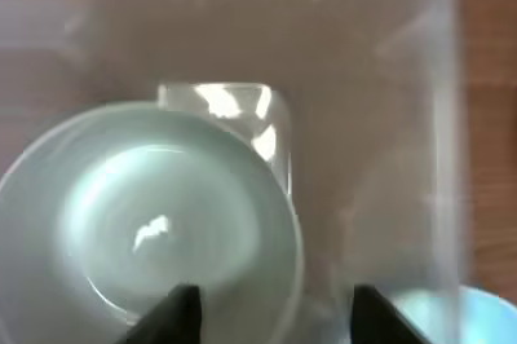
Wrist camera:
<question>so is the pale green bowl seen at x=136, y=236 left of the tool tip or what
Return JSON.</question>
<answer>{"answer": true}</answer>
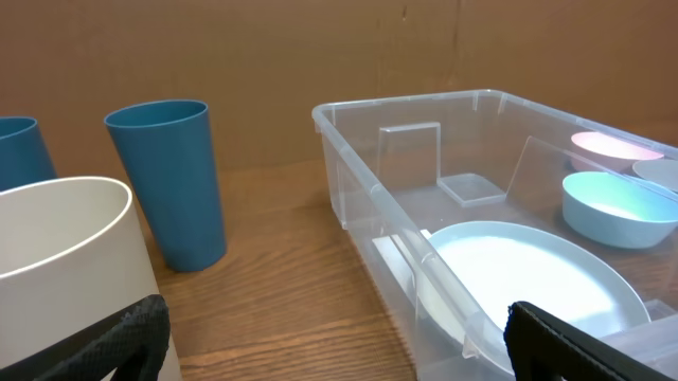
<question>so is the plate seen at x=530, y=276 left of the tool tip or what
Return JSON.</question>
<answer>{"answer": false}</answer>
